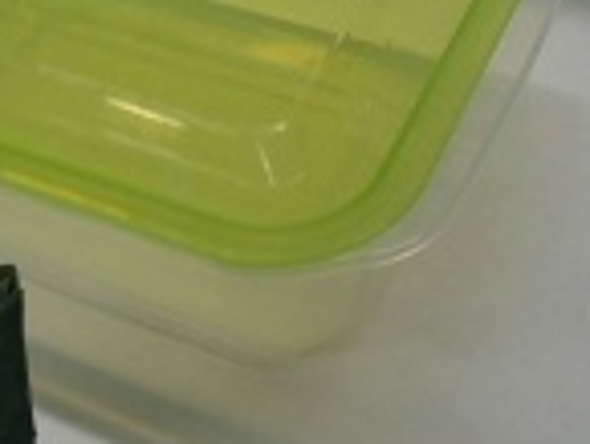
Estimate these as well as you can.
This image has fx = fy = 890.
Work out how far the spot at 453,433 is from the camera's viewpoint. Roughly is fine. approximately 16 cm
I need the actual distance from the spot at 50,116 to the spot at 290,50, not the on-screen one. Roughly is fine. approximately 6 cm
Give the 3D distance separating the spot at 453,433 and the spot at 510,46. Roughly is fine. approximately 10 cm
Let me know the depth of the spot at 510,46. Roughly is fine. approximately 21 cm
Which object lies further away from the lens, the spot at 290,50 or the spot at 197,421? the spot at 290,50
